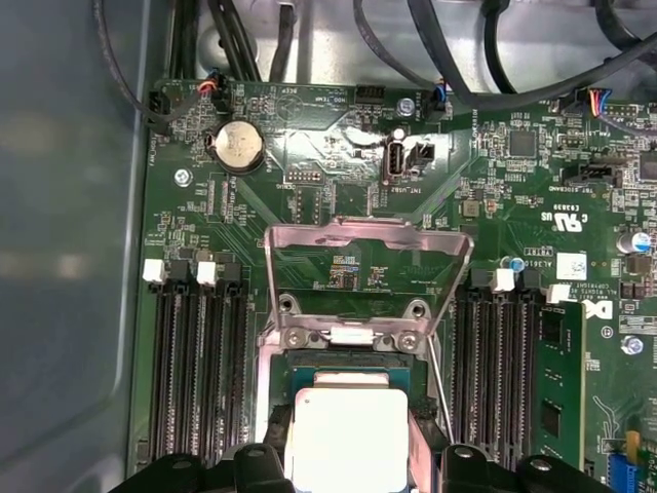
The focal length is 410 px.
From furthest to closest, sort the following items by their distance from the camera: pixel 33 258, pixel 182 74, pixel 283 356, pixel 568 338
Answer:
1. pixel 182 74
2. pixel 283 356
3. pixel 568 338
4. pixel 33 258

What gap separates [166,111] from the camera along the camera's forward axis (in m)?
0.172

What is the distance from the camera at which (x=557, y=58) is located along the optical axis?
0.638ft

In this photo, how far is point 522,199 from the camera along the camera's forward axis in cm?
17.7

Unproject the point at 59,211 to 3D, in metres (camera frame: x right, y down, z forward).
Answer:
(-0.082, -0.013, 0.123)

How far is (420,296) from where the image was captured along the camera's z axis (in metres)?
0.174

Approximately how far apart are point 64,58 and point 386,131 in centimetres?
12.0

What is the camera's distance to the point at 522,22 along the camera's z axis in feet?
0.640

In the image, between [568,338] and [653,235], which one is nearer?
[568,338]

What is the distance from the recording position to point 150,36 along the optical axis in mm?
176

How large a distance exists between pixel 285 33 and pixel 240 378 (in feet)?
0.526

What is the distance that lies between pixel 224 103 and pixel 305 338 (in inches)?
4.05

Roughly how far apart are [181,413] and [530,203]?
0.569ft

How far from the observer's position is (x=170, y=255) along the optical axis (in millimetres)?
173

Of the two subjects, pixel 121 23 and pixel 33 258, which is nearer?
pixel 33 258

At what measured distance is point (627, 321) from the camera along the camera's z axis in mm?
175

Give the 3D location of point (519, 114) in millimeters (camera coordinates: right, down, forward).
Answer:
(86, -61, 179)

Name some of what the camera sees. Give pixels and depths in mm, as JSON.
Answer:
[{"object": "cpu", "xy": [344, 430], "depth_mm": 149}, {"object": "thin green memory stick", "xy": [558, 386], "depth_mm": 152}]
